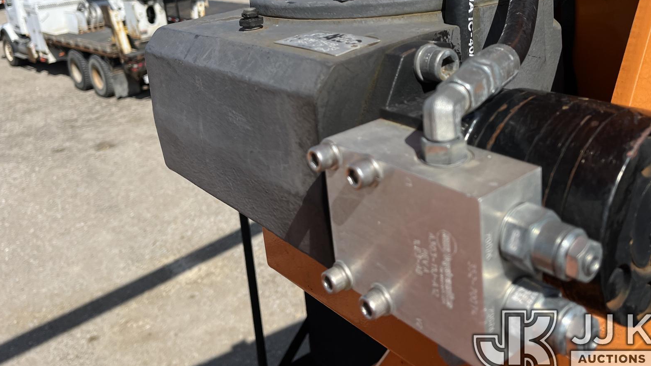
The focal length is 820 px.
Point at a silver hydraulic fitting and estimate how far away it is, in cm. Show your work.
Pixel: (463, 102)
Endpoints: (423, 159), (503, 44)
Span in the image = sqrt((503 - 423)**2 + (159 - 44)**2) = 140 px
Physical span ~ 9.1 cm
Depth = focal length * physical span / span in the image = 820 * 9.1 / 140 = 53.3 cm
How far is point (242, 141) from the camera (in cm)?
68.0
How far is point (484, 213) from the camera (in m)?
0.48
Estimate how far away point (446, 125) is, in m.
0.51
